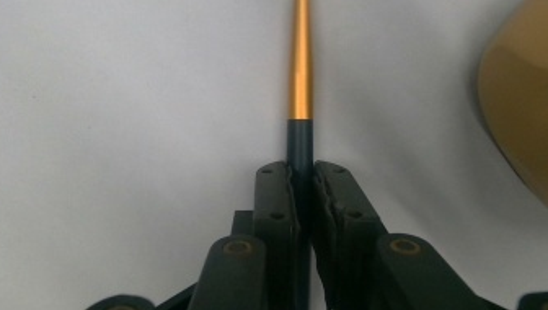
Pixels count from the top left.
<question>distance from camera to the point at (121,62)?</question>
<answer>104 mm</answer>
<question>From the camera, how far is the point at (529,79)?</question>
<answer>83 mm</answer>
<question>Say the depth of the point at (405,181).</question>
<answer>111 mm</answer>
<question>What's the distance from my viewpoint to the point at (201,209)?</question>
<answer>109 mm</answer>
